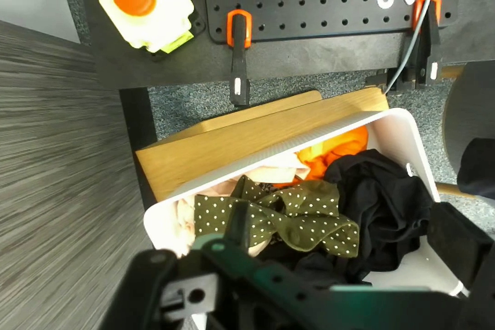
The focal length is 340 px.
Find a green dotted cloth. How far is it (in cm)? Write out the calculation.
Position in the image: (295, 212)
Endpoints: (195, 202), (352, 221)
Size in pixels = sqrt((352 - 195)^2 + (221 - 202)^2) = 158 px
Actual size ≈ 22.7 cm
Depth = focal length * actual size / size in pixels = 340 * 22.7 / 158 = 48.8 cm
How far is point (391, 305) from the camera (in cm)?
9.0
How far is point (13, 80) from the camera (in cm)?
53.9
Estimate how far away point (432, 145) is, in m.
1.311
